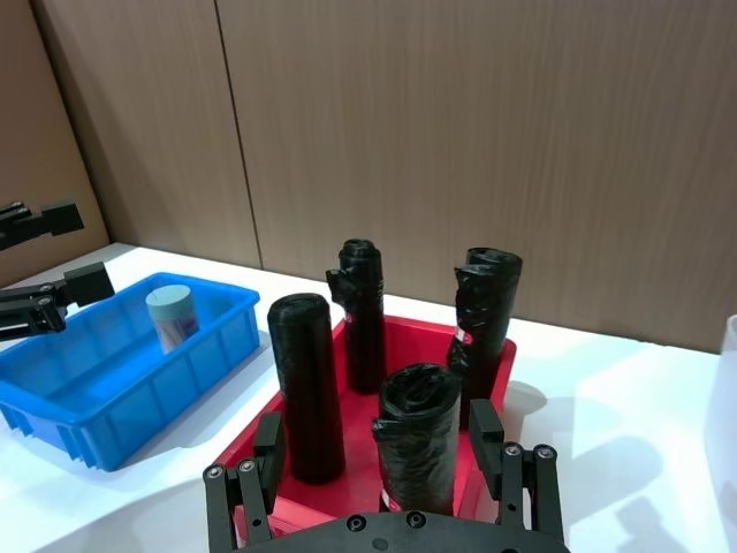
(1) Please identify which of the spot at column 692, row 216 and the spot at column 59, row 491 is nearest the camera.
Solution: the spot at column 59, row 491
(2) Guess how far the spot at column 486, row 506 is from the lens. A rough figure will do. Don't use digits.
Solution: thirty-five centimetres
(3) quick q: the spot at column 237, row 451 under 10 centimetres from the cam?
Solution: no
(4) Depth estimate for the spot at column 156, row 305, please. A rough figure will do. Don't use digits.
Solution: fifty centimetres
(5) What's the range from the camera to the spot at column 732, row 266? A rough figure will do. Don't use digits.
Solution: forty-six centimetres
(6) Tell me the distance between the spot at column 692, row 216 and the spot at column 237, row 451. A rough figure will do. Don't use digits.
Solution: forty-eight centimetres
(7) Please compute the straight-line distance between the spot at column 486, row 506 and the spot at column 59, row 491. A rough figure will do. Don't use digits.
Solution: thirty-six centimetres
